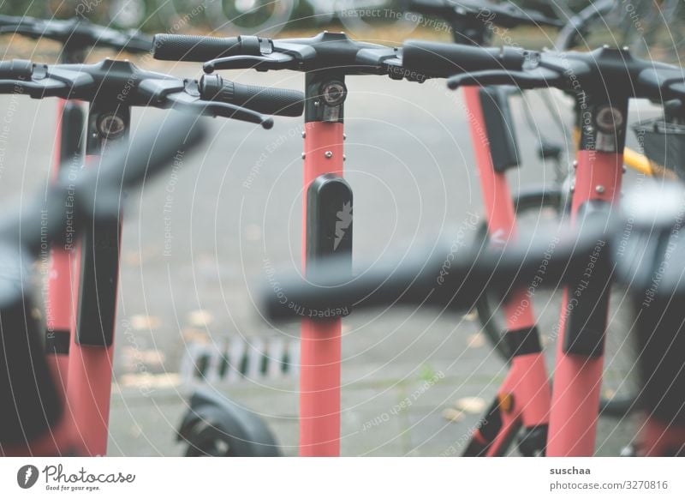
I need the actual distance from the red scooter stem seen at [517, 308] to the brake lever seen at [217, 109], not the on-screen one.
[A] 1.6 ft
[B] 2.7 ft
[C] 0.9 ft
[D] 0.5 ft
B
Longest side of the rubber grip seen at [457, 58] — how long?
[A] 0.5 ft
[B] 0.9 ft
A
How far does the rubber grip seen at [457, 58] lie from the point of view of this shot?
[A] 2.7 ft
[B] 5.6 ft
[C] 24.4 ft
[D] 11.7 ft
B
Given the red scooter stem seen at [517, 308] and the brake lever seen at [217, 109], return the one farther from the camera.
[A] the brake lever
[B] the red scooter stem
B
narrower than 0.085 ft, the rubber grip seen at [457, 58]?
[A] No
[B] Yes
A
